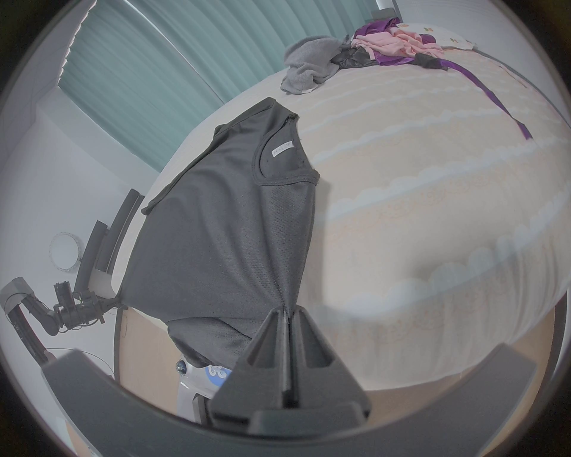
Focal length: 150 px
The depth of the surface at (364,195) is 4.7 inches.
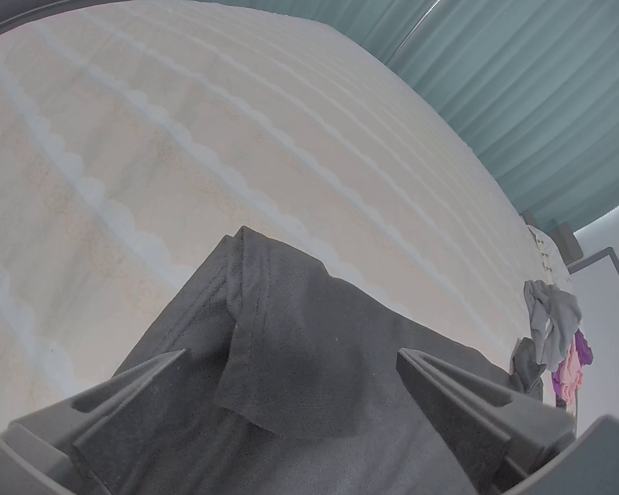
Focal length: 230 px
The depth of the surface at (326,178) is 8.1 inches.
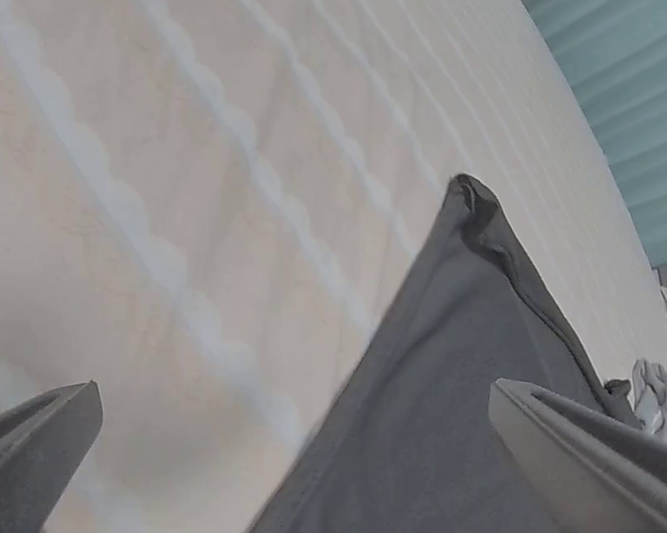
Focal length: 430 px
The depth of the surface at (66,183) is 5.7 inches.
